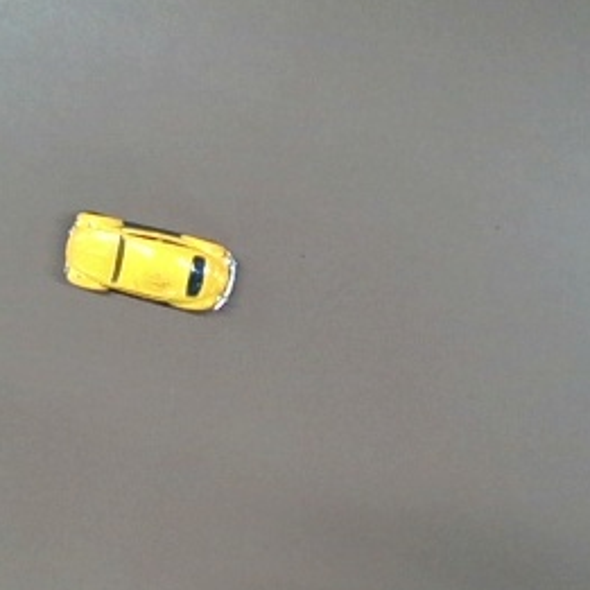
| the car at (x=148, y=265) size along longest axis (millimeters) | 109 |
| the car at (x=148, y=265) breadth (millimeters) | 44 |
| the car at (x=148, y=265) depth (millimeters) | 545 |
